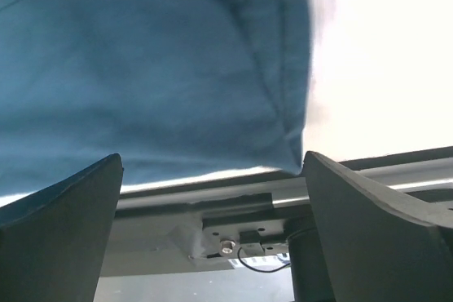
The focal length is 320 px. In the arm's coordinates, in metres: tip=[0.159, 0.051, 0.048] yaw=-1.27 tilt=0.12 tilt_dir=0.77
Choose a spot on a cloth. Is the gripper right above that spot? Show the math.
Cloth: at (151, 45)
Spot straight below the gripper: (216, 111)
Error right in the image ≈ -0.029 m
Error up in the image ≈ 0.041 m
Image right, in the arm's axes = (cos(yaw), sin(yaw)) = (cos(-1.27), sin(-1.27)) = (0.296, -0.955)
Image up, in the arm's axes = (-sin(yaw), cos(yaw)) = (0.955, 0.296)
Move = error right × image right + error up × image up = -0.029 × (0.296, -0.955) + 0.041 × (0.955, 0.296) = (0.031, 0.040) m
New position = tip + move = (0.159, 0.051) + (0.031, 0.040) = (0.190, 0.091) m
Length of the move = √(0.031² + 0.040²) = 0.051 m
Lined up (within 0.02 m)? 0.051 ≥ 0.02, so no
